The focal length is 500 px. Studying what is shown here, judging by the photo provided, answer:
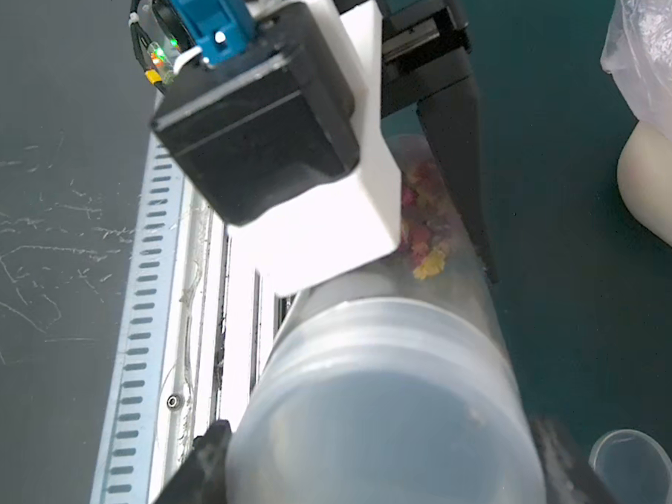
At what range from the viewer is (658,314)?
39.1 cm

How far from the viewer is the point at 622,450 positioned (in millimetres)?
368

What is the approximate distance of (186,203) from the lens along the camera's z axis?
46.9 centimetres

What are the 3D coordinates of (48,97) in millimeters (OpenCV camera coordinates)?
(-302, -156, 535)

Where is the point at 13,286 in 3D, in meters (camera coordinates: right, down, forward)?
(-0.281, 0.023, 0.473)

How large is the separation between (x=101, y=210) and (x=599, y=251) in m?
0.45

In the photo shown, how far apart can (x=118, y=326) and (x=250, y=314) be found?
4.40 inches

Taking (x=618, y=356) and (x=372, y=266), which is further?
(x=618, y=356)

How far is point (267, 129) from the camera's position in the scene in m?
0.09

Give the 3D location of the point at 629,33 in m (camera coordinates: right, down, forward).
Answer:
(0.158, -0.109, 0.243)

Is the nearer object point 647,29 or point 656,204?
point 647,29

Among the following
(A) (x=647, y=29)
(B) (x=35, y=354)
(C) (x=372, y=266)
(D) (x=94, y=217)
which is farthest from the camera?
(D) (x=94, y=217)

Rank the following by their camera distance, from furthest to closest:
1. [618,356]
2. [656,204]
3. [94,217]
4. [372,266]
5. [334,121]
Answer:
[94,217] > [618,356] > [656,204] > [372,266] > [334,121]

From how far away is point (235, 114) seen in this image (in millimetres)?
85

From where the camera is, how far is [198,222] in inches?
18.26

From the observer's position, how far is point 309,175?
9.3 cm

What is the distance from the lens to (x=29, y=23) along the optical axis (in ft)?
1.88

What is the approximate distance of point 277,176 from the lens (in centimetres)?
9.4

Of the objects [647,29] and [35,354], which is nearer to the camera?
[647,29]

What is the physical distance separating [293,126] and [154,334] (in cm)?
38.5

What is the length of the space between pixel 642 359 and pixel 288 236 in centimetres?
38.2

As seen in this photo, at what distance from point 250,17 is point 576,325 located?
1.258ft
